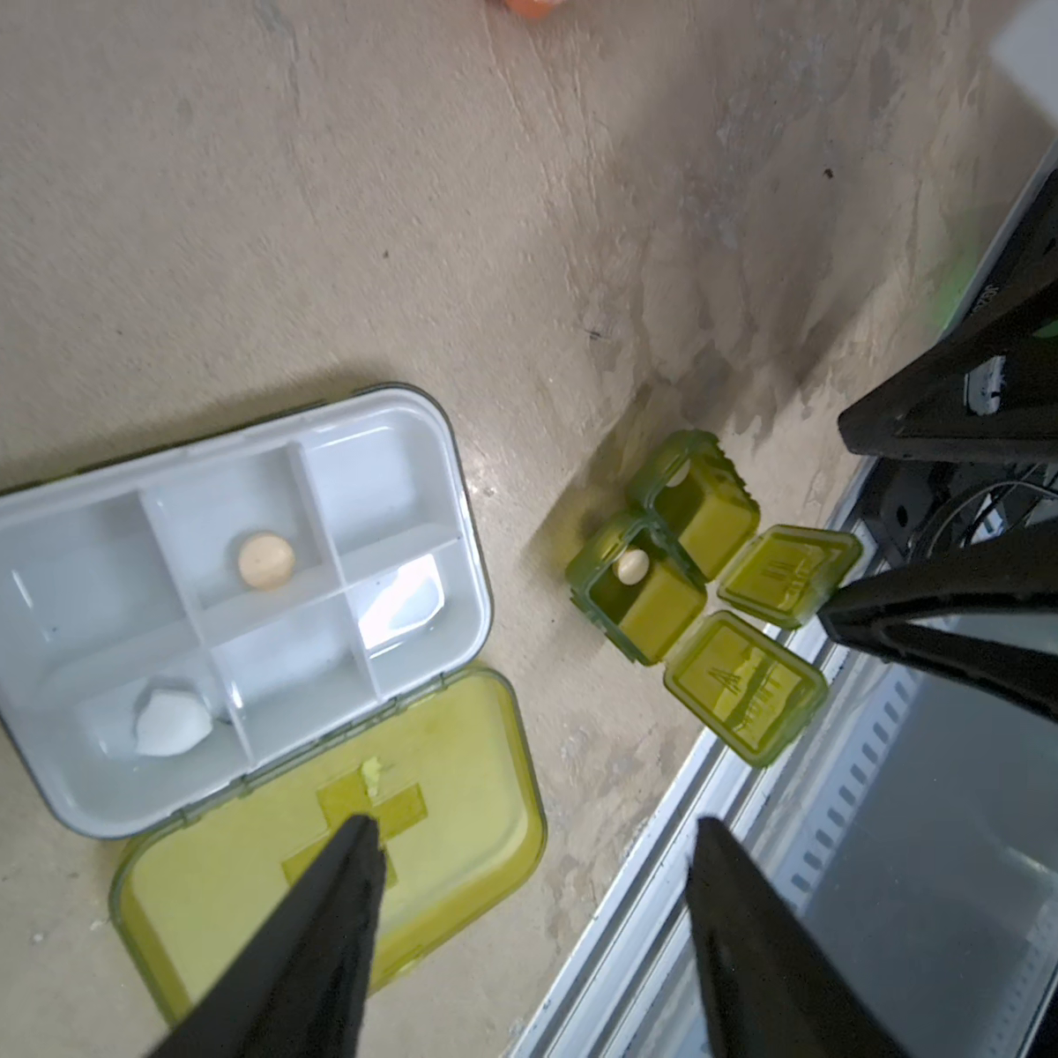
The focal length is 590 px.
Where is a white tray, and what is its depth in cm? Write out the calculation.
Location: (95, 600)
Endpoints: (174, 448), (264, 765)
Size in the image = √((264 − 174)² + (765 − 448)²) = 330 px
Real size ≈ 6.8 cm
Distance = focal length × real size / size in the image = 590 × 6.8 / 330 = 12.2 cm
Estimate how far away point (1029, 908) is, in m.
0.442
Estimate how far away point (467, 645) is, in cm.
15.1
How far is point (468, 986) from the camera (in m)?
0.180
